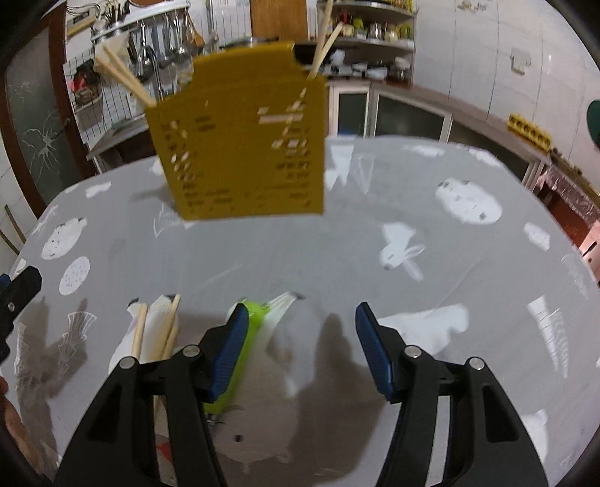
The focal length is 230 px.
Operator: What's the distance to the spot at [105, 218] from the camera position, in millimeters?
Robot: About 239 millimeters.
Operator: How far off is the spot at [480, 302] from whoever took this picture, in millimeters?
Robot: About 145 millimeters.
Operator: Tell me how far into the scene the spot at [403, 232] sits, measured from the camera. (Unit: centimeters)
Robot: About 20.3 centimeters.
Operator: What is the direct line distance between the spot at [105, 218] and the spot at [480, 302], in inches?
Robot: About 17.5 inches.
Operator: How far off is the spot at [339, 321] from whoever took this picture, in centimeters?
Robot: About 14.8 centimeters.
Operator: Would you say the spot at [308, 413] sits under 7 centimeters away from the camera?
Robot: No.
